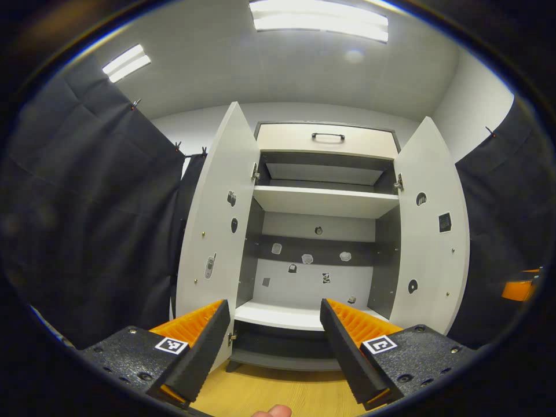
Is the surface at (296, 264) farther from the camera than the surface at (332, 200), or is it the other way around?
The surface at (296, 264), it's more distant.

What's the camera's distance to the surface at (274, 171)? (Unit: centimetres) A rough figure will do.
About 74 centimeters.

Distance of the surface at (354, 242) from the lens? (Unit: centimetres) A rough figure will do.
Roughly 73 centimeters.

